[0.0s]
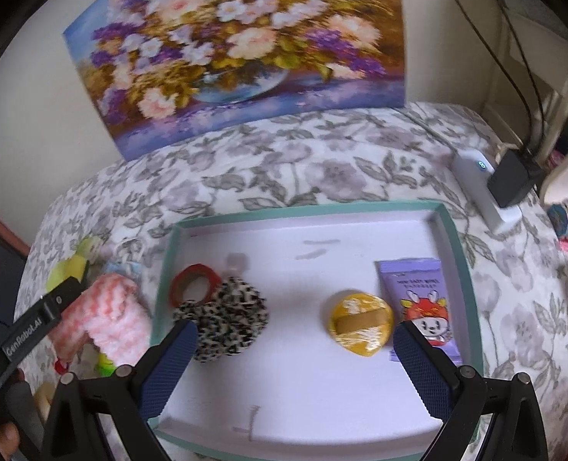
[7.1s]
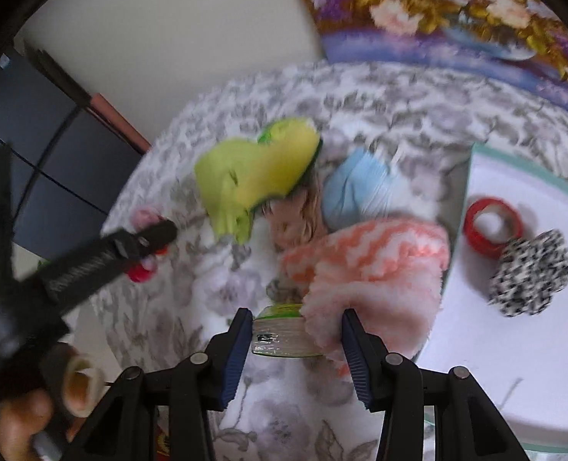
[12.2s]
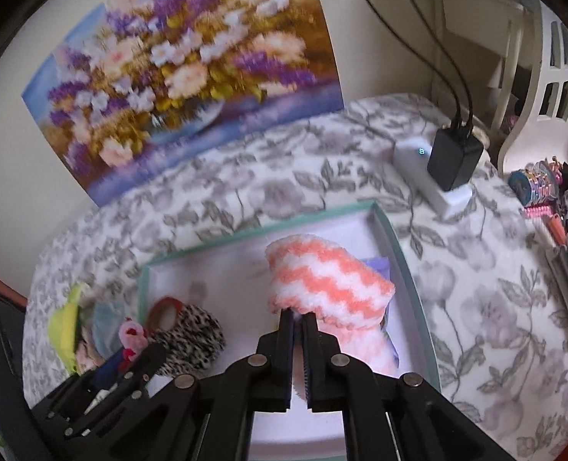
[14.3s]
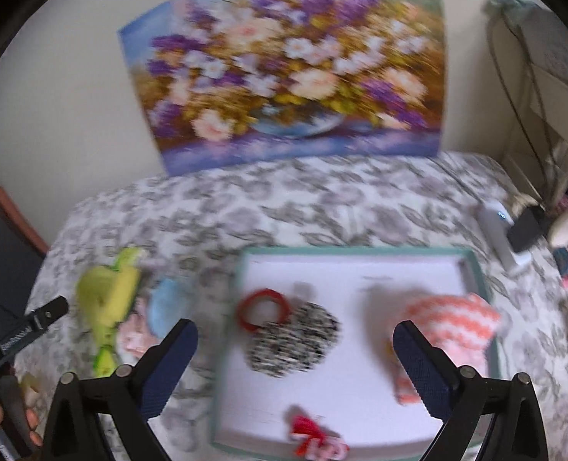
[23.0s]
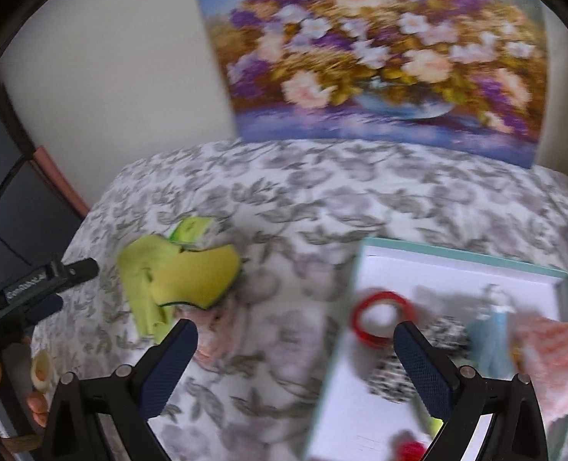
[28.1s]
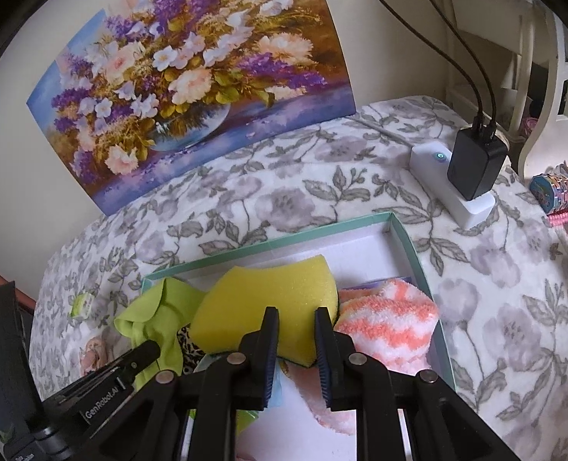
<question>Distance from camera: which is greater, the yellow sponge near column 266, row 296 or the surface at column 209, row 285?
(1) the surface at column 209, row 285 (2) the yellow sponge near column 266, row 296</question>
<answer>(1) the surface at column 209, row 285</answer>
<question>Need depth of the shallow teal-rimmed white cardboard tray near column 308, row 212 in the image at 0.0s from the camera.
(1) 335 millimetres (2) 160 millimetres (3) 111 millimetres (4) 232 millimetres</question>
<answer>(4) 232 millimetres</answer>
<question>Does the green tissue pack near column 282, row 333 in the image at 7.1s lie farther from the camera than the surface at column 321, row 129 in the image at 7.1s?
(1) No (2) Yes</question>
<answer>(1) No</answer>
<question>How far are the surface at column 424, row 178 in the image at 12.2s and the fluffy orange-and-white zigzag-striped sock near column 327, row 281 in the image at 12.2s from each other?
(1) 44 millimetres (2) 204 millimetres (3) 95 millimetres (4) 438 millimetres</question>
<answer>(2) 204 millimetres</answer>
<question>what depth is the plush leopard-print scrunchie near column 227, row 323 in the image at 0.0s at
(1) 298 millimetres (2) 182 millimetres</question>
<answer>(2) 182 millimetres</answer>
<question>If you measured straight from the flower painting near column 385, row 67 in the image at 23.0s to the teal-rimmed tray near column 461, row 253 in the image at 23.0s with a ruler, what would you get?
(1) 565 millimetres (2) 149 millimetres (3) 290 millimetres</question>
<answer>(3) 290 millimetres</answer>
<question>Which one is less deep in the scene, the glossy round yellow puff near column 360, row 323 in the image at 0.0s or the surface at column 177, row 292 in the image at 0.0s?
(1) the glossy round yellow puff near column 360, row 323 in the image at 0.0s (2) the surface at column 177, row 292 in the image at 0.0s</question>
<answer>(1) the glossy round yellow puff near column 360, row 323 in the image at 0.0s</answer>
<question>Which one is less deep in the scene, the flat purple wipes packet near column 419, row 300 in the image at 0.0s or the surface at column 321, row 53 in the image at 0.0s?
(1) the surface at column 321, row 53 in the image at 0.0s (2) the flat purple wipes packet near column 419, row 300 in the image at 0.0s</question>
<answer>(2) the flat purple wipes packet near column 419, row 300 in the image at 0.0s</answer>
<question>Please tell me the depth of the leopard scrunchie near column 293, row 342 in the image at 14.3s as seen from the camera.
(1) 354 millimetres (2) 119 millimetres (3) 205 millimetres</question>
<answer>(3) 205 millimetres</answer>
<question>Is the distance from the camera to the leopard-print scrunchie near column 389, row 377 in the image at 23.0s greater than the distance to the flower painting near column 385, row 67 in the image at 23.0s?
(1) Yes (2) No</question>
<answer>(2) No</answer>
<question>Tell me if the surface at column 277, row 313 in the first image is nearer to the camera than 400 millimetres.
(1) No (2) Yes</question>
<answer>(2) Yes</answer>
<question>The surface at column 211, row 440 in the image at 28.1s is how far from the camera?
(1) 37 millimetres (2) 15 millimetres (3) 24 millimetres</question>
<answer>(1) 37 millimetres</answer>
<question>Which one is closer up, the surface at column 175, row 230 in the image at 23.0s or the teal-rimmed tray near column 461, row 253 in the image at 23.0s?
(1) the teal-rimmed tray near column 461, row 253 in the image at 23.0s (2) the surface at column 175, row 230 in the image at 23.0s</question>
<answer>(1) the teal-rimmed tray near column 461, row 253 in the image at 23.0s</answer>
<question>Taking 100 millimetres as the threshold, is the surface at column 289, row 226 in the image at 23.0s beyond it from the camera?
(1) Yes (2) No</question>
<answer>(1) Yes</answer>
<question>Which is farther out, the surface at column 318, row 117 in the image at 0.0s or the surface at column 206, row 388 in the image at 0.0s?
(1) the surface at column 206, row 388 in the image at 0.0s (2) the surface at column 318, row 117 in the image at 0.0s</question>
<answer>(2) the surface at column 318, row 117 in the image at 0.0s</answer>
